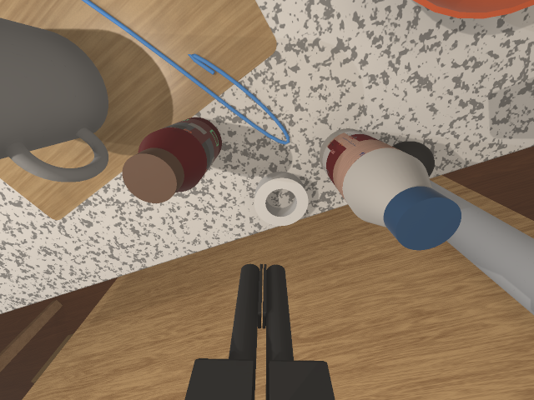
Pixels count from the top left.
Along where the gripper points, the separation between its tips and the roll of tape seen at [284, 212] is 0.11 m.
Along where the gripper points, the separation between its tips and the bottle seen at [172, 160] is 0.03 m.
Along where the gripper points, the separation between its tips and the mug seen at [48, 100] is 0.07 m.
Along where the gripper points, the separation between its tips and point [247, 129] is 0.13 m.
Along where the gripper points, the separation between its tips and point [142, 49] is 0.13 m.
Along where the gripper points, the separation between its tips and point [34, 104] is 0.05 m.
